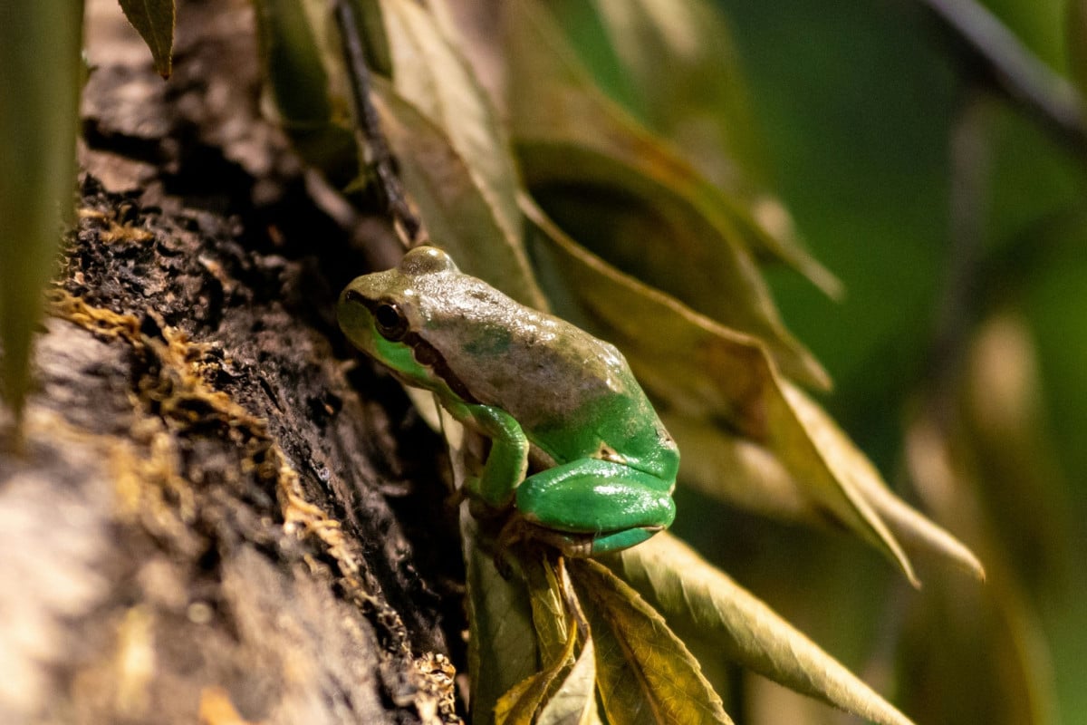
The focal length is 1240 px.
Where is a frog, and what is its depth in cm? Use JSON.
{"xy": [522, 401], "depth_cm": 11.6}
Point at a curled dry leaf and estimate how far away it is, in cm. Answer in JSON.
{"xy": [738, 409], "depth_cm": 12.5}
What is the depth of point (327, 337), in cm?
11.4
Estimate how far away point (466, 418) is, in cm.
11.4
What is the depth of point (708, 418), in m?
0.128
